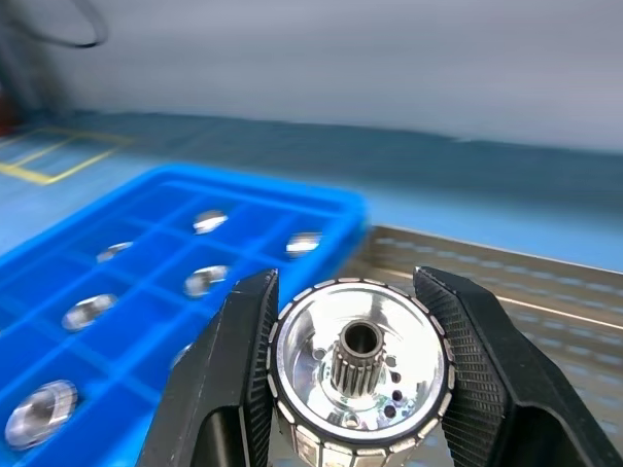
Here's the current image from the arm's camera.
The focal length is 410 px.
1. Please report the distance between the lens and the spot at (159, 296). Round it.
roughly 28 cm
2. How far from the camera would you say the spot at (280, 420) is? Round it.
roughly 8 cm
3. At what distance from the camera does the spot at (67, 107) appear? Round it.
roughly 86 cm
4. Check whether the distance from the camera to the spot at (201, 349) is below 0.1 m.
yes
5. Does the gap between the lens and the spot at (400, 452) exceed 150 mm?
no
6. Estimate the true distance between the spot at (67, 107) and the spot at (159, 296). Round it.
roughly 79 cm
